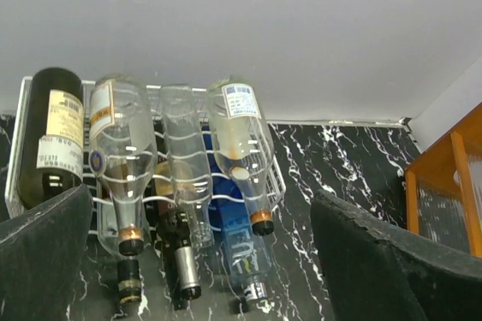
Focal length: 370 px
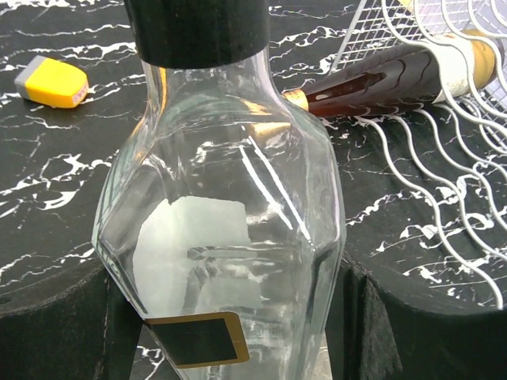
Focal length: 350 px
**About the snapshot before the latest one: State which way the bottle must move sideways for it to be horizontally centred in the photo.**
right

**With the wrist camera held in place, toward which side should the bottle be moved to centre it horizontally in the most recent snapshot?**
left

